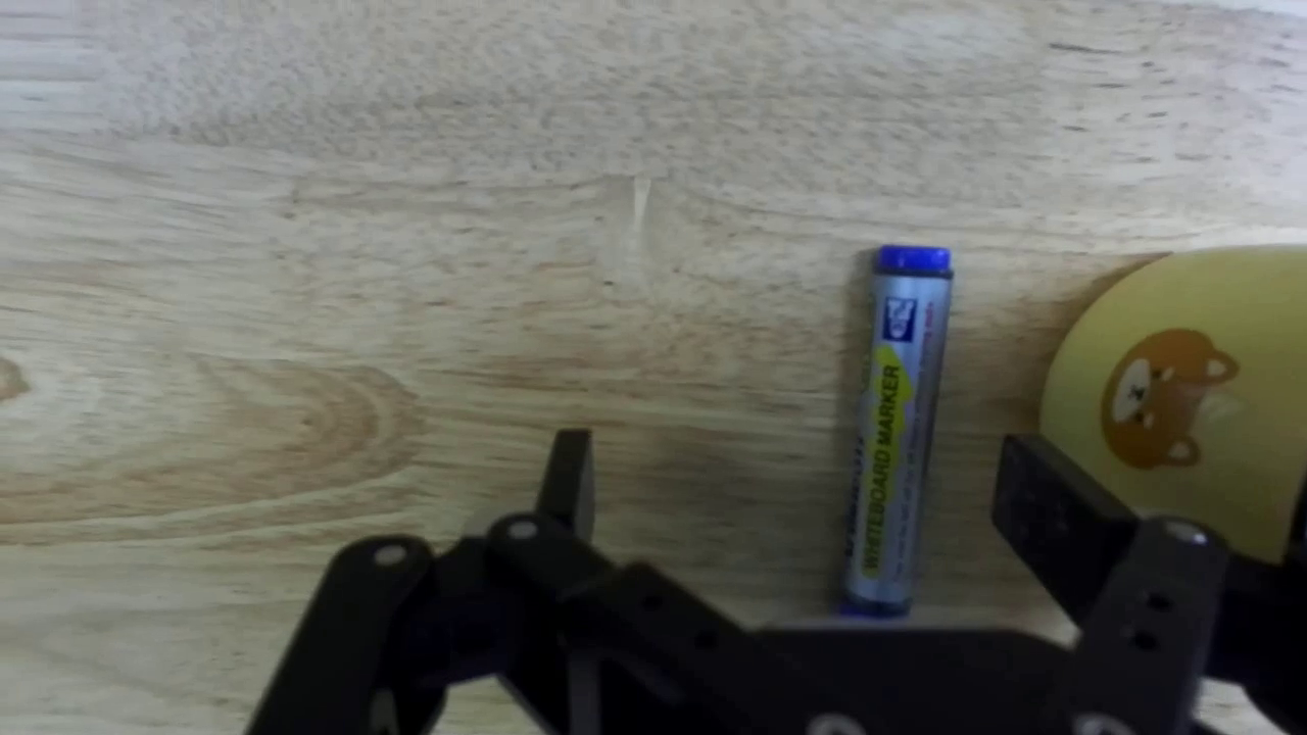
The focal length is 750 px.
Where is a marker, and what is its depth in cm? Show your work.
Position in the image: (914, 268)
Endpoints: (858, 427), (931, 434)
Span in pixels = √((931 - 858)² + (434 - 427)²) = 73 px
Real span ≈ 1.7 cm
Depth = focal length × real span / span in pixels = 750 × 1.7 / 73 = 17.5 cm
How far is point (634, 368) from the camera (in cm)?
19.2
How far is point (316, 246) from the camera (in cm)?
18.3
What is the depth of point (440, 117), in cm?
17.9
